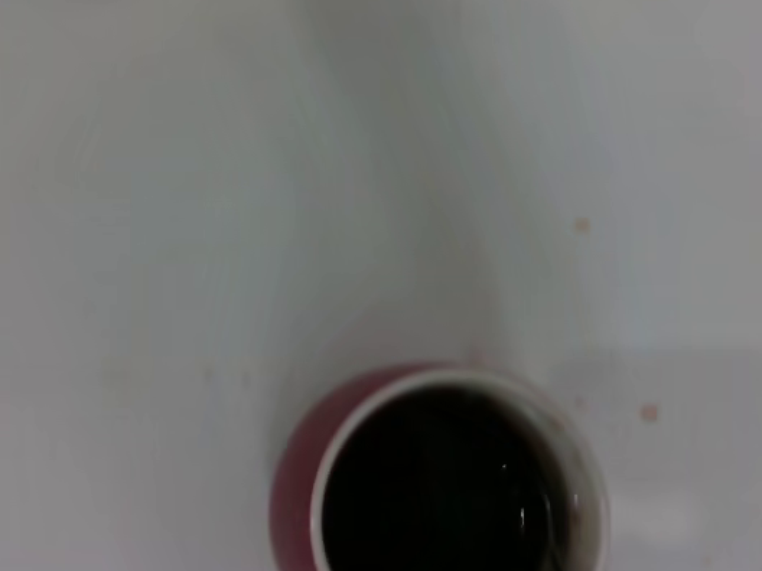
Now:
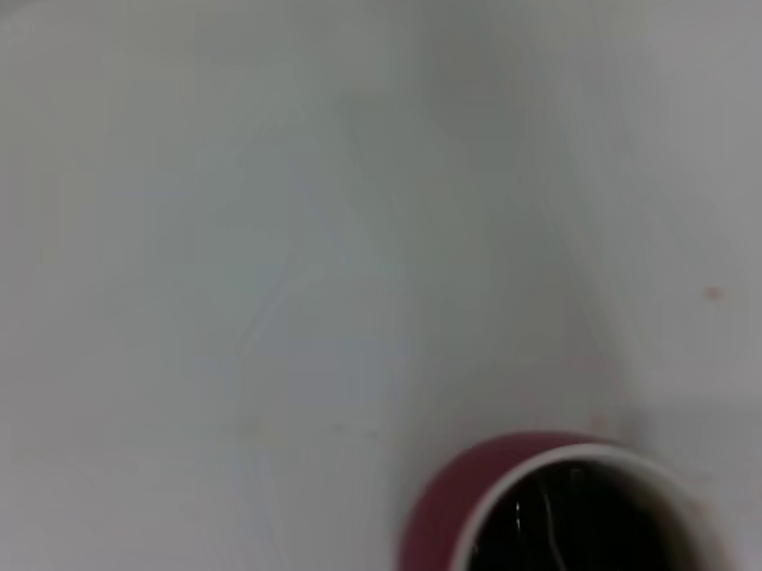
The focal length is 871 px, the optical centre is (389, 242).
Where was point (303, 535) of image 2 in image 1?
[173, 480]
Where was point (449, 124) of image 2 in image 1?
[321, 59]
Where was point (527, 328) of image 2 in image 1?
[402, 263]
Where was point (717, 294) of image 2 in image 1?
[590, 226]
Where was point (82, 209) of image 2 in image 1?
out of view
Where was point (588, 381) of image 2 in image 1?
[463, 314]
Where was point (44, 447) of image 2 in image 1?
out of view
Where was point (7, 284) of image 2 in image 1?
out of view
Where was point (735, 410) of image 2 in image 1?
[606, 337]
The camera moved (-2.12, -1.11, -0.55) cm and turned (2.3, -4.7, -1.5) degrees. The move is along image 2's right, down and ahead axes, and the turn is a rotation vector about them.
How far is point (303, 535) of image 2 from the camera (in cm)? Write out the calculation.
Same point in image 1: (173, 480)
Lens distortion: small
Corrected for the turn = (173, 480) rotated by (-2.3, 4.7, 1.5) degrees = (239, 509)
Shift in x = 239 − 303 = -64 px
Pixels from centre = 239 − 389 = -150 px
Depth = (focal length × move right − pixels from centre × move ahead) ÷ shift = (871 × (-2.12) − (-150) × (-0.55)) ÷ (-64) = (-1846.52 − 82.5) ÷ (-64) = -1929.02 ÷ (-64) = 30.1 cm
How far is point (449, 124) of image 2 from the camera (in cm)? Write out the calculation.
Same point in image 1: (321, 59)
Lens distortion: small
Corrected for the turn = (321, 59) rotated by (-2.3, 4.7, 1.5) degrees = (397, 95)
Shift in x = 397 − 449 = -52 px
Pixels from centre = 397 − 389 = 8 px
Depth = (focal length × move right − pixels from centre × move ahead) ÷ shift = (871 × (-2.12) − 8 × (-0.55)) ÷ (-52) = (-1846.52 − (-4.4)) ÷ (-52) = -1842.12 ÷ (-52) = 35.4 cm
